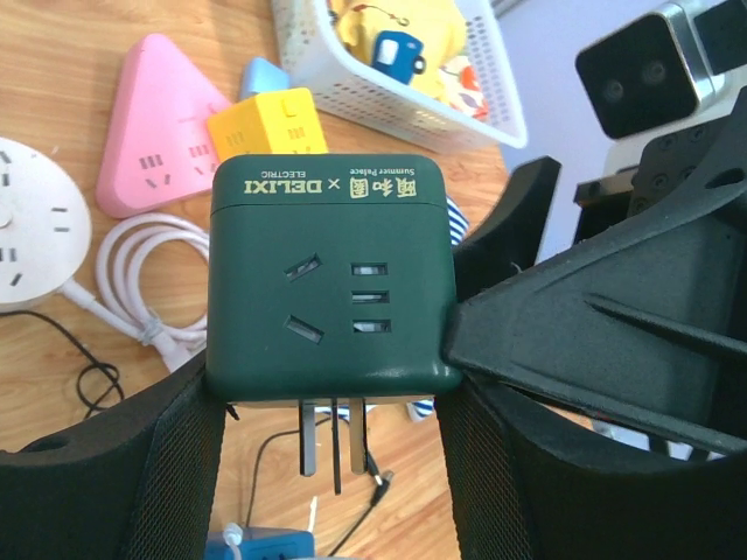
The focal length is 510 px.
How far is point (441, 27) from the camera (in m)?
0.51
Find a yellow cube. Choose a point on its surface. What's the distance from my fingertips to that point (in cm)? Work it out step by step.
Where the fingertips would meet: pixel (335, 348), depth ≈ 14.9 cm
Yellow cube: pixel (269, 125), depth ≈ 34.9 cm
Ahead = object depth - fingertip depth = 34.9 - 14.9 = 20.0 cm
Right of the fingertips ≈ -4.7 cm
Down from the fingertips ≈ -12.9 cm
Total distance = √(ahead² + right² + down²) = √(20.0² + (-4.7)² + (-12.9)²) = 24.3 cm
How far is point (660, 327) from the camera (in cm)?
11.3
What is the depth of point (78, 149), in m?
0.35
